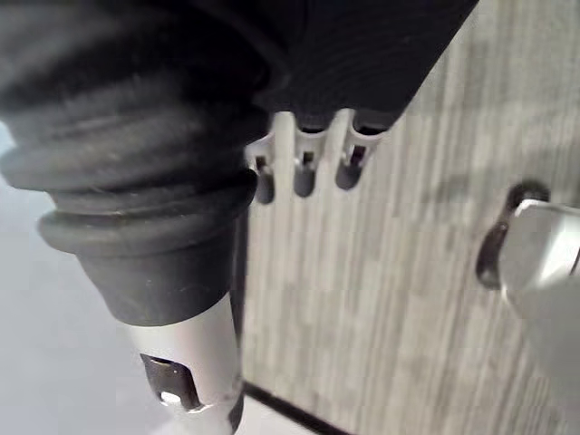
Q: Tell me how far into the scene point [344, 265] sits, measured from the camera. (Unit: mm) Answer in a sentence.
A: The z-distance from the camera to point [344, 265] is 655 millimetres.
Q: Where along the depth axis is point [330, 317], counting from the camera in mm? Answer in a sentence.
A: The z-distance from the camera to point [330, 317] is 694 millimetres.
Q: Determine whether point [513, 141] is located at a distance greater than 800 millimetres from the camera. Write 1 for yes and 0 for no.
A: 0
Q: Of point [482, 237] and point [432, 390], which is a longer way from the camera? Answer in a sentence.
A: Of point [482, 237] and point [432, 390], the more distant from the viewpoint is point [432, 390].
Q: Which has the lower depth value, point [549, 60] or point [278, 91]? Answer in a sentence.
A: Between point [278, 91] and point [549, 60], the nearer to the camera turns out to be point [278, 91].
Q: Point [549, 60] to point [344, 265], how far in mm? Answer in a sentence.
A: A straight line from point [549, 60] to point [344, 265] would be 503 millimetres long.
